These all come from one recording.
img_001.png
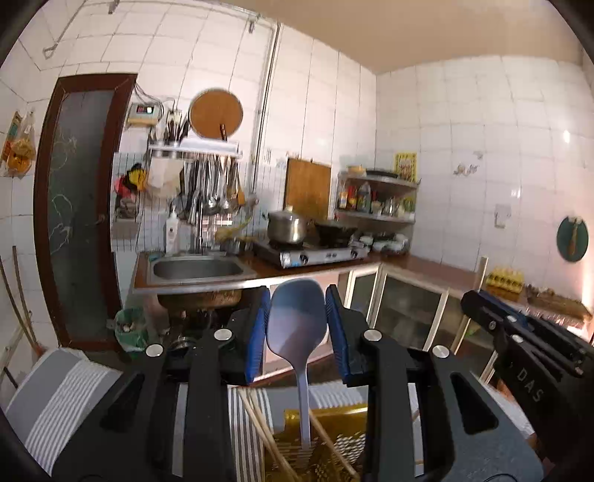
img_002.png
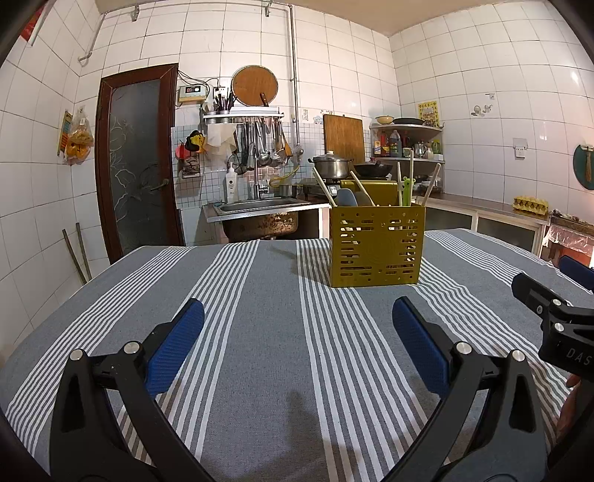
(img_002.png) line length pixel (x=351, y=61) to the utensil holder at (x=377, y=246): 2.29 meters.
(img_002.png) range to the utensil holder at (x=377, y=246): 0.34 meters.
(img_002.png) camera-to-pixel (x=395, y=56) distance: 1.90 meters.
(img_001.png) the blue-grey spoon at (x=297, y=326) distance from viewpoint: 0.11 meters.
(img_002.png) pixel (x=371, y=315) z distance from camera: 0.27 meters.
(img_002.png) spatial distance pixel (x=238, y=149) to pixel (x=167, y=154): 0.51 meters.
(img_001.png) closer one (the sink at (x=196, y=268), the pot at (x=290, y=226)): The sink.
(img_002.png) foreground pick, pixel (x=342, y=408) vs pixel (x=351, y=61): Pixel (x=342, y=408).
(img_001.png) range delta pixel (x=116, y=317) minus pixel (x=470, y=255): -0.50 meters.
